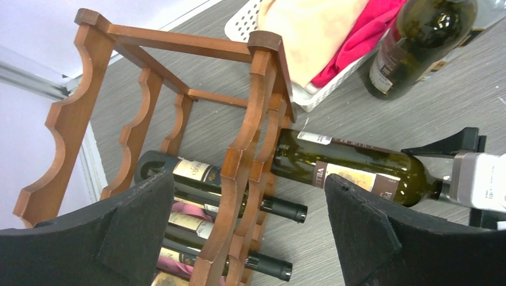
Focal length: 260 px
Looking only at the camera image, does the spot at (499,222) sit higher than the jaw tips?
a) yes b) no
b
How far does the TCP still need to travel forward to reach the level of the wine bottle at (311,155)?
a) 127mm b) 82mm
a
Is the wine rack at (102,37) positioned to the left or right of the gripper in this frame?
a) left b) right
a
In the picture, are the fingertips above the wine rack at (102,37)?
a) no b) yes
a
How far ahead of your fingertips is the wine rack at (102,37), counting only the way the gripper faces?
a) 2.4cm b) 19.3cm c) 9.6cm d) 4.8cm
b
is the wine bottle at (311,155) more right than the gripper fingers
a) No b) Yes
b
